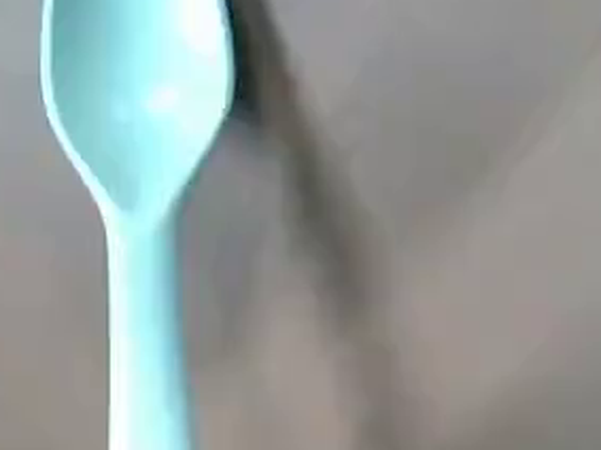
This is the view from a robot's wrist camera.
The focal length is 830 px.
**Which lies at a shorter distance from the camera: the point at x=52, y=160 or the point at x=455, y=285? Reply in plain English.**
The point at x=455, y=285 is closer.

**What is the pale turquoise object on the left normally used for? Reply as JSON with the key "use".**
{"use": "scooping or eating food"}

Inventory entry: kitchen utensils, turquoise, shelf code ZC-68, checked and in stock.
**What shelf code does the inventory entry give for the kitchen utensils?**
The shelf code is ZC-68.

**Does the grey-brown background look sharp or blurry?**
Blurry

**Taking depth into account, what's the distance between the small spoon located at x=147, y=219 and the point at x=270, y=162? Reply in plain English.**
~3 cm

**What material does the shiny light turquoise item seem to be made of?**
Plastic

